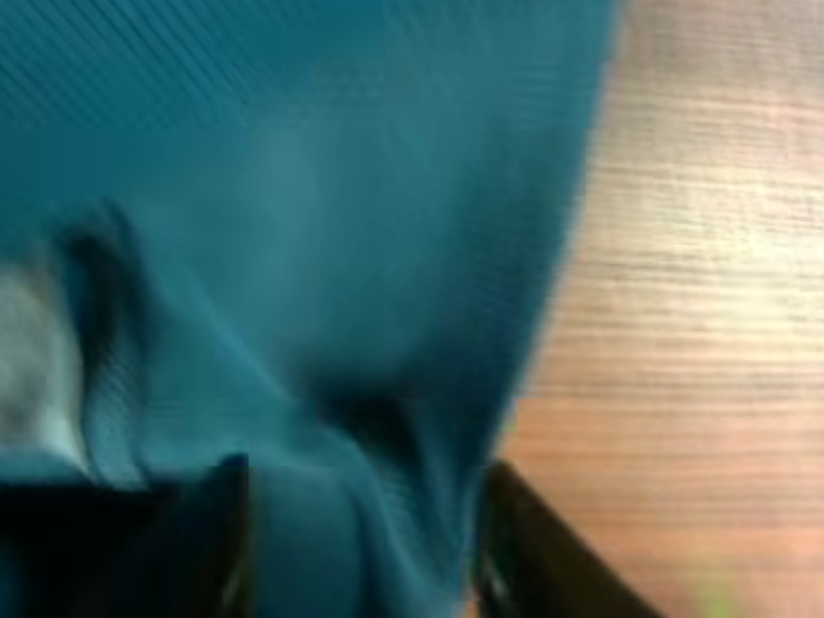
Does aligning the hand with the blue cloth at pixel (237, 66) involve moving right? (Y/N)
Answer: N.
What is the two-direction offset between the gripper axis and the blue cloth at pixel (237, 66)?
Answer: 1.0 in left, then 1.9 in up.
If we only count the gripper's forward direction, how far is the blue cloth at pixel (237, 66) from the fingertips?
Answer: Roughly 2.0 in.
